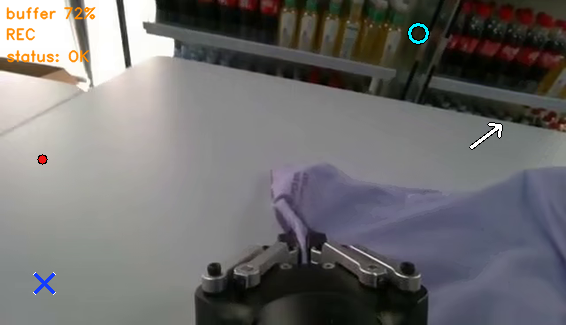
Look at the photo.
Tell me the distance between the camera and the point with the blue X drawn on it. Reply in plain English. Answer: The point with the blue X drawn on it lies at roughly 18.3 cm from the camera.
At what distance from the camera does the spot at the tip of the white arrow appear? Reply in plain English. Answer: From the viewpoint of this photo, the spot at the tip of the white arrow is 54.0 cm away.
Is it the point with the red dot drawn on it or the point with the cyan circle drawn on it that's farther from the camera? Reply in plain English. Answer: Of the point with the red dot drawn on it and the point with the cyan circle drawn on it, the camera is farther from the point with the cyan circle drawn on it.
